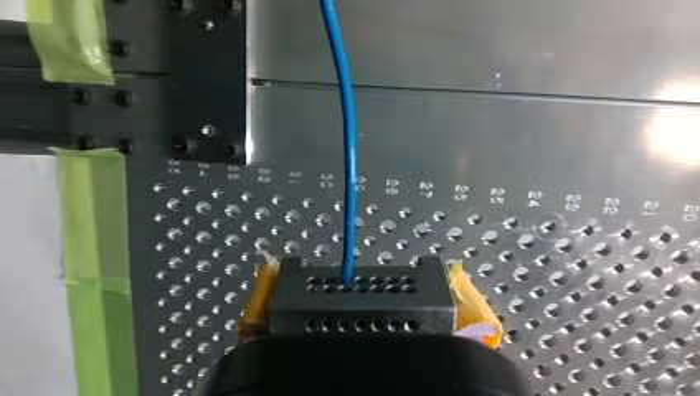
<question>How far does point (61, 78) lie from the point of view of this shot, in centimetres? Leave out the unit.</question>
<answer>31.5</answer>
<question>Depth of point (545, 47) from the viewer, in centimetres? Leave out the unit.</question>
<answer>25.9</answer>
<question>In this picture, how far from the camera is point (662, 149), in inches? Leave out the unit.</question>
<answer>10.3</answer>
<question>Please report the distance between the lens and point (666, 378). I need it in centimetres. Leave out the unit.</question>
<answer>28.9</answer>
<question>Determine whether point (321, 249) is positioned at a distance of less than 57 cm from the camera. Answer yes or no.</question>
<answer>Yes.</answer>
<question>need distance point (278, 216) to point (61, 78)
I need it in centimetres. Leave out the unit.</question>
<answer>16.3</answer>
